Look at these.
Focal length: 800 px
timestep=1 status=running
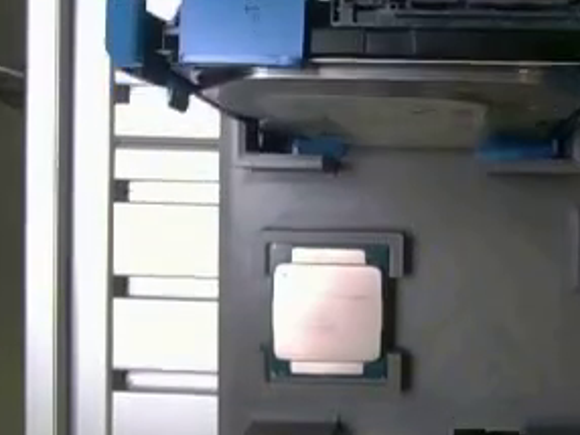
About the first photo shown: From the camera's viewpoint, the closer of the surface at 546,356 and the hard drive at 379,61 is the hard drive at 379,61.
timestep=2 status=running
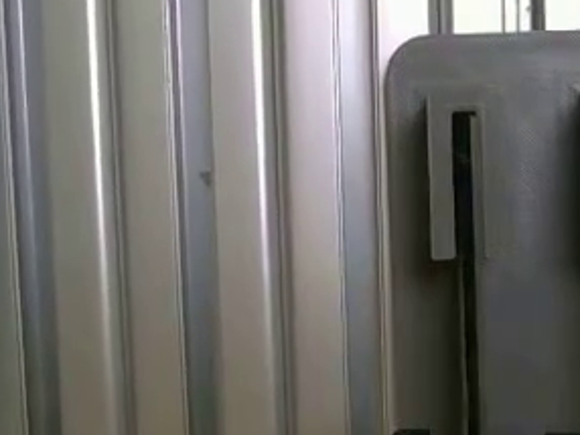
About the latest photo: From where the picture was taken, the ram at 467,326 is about 0.180 m away.
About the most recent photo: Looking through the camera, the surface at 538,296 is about 0.180 m away.
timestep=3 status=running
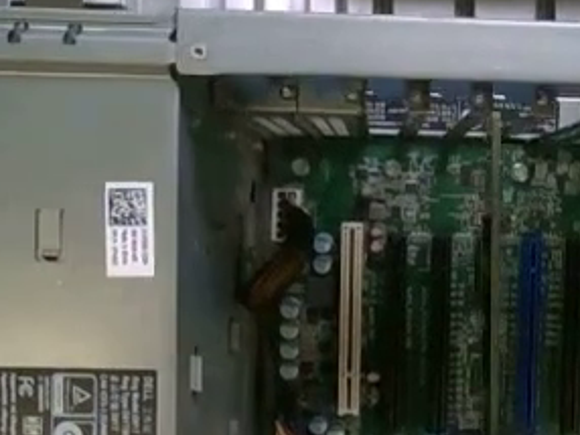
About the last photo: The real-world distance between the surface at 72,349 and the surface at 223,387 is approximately 0.077 m.
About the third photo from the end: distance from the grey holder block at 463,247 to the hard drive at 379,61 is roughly 0.158 m
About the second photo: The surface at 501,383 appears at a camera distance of 0.183 m.
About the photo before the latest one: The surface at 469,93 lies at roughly 0.183 m from the camera.
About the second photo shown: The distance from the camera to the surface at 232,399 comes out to 0.204 m.
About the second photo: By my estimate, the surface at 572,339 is 0.179 m from the camera.
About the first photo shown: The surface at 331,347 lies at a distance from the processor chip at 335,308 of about 0.015 m.
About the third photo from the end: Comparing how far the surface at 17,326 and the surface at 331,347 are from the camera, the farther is the surface at 17,326.
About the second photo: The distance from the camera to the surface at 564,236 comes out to 0.179 m.
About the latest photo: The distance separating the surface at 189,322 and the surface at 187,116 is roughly 0.060 m.
